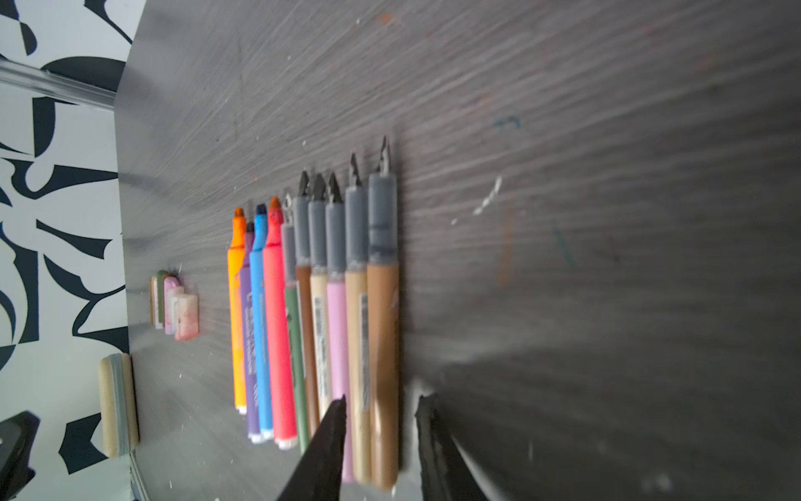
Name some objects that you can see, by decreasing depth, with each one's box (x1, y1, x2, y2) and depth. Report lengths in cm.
- beige sponge block: [98, 354, 139, 458], 52.5 cm
- pink eraser: [164, 279, 184, 335], 29.6 cm
- pink eraser: [173, 294, 199, 341], 26.7 cm
- orange marker: [228, 207, 247, 415], 17.7 cm
- purple marker: [239, 222, 266, 444], 16.4 cm
- blue marker: [250, 204, 274, 439], 15.6 cm
- red marker: [263, 197, 298, 450], 14.3 cm
- purple marker: [325, 172, 354, 483], 11.7 cm

